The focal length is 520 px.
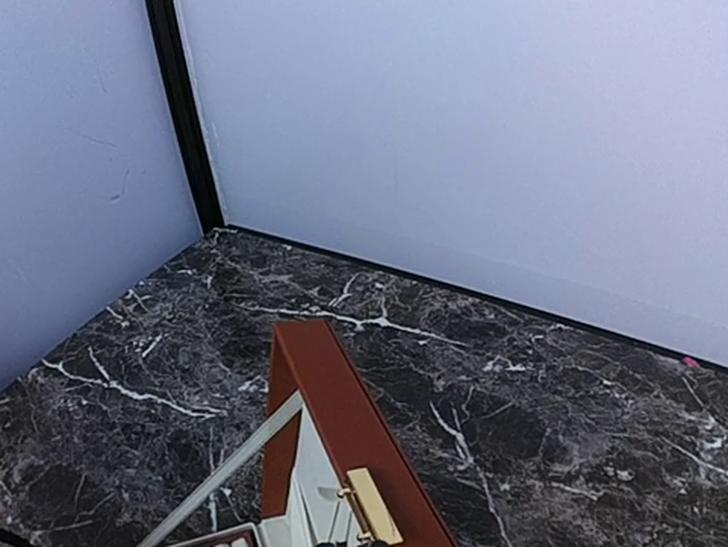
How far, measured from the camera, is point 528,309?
0.610 metres

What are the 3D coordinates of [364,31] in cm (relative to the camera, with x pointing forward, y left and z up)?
(53.5, -0.1, 26.9)

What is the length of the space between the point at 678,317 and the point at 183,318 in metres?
0.586

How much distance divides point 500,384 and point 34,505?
0.477 m

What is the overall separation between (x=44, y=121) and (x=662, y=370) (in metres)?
0.785

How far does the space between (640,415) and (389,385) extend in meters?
0.251

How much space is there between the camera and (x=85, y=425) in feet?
1.577

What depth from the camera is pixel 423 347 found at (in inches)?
21.45

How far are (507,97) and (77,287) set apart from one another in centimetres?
60.9

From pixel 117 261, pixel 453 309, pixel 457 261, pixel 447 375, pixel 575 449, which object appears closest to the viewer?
pixel 575 449

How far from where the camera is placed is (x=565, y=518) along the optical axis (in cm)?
36.3

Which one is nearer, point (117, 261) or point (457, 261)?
point (457, 261)

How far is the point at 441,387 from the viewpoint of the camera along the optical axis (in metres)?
0.495

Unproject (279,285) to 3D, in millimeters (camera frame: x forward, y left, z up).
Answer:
(660, 109, -15)

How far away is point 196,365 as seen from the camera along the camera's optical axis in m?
0.549

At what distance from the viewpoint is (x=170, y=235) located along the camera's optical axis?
796 millimetres

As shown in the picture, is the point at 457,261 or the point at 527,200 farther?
the point at 457,261

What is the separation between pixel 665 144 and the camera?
0.425 m

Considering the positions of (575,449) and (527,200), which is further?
(527,200)

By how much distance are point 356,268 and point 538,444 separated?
33.6 cm

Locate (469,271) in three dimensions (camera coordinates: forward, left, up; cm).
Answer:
(63.4, -13.1, 0.2)

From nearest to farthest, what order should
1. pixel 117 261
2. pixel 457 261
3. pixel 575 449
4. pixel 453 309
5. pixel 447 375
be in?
pixel 575 449
pixel 447 375
pixel 453 309
pixel 457 261
pixel 117 261

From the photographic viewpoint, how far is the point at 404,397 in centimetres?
49.0
